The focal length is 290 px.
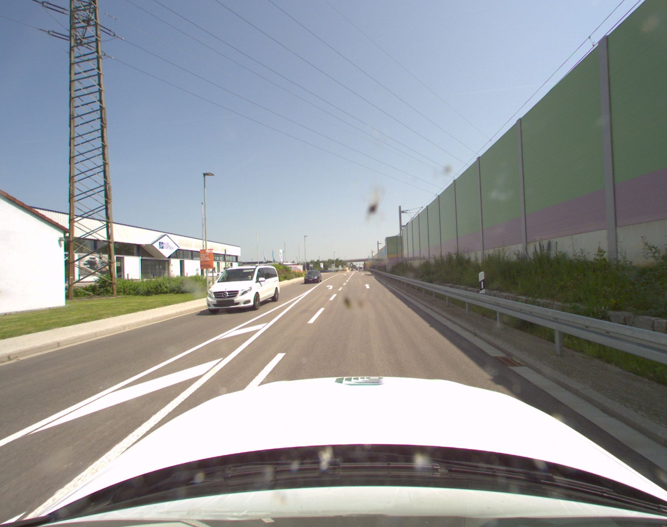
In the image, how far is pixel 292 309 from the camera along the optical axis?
11.8 meters

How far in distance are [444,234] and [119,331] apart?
1854 centimetres

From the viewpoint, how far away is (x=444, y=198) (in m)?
20.2

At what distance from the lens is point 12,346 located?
7518 mm

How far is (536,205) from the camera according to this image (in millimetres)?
9567

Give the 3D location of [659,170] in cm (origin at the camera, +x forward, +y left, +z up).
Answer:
(545, -657, 183)

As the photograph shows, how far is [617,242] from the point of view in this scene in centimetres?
645

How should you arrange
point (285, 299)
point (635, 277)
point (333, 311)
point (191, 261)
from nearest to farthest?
point (635, 277)
point (333, 311)
point (285, 299)
point (191, 261)

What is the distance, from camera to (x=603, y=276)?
6335mm

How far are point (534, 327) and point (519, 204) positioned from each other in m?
6.10

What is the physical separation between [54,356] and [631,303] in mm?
11489

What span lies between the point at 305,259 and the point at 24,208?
43613mm

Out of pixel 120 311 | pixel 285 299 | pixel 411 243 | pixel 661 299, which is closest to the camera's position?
pixel 661 299

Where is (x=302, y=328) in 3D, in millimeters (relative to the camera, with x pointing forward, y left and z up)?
(7755, 770, -1675)

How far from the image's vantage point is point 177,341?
7215 mm

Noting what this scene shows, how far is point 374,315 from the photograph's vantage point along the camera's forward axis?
9.25 metres

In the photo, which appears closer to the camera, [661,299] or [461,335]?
[661,299]

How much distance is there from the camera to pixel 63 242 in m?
16.5

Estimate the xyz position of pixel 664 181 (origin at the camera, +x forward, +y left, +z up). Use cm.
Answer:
(537, -658, 160)

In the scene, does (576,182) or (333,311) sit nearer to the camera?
(576,182)

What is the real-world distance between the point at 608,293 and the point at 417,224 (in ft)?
81.7

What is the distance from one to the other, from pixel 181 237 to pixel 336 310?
1733 inches
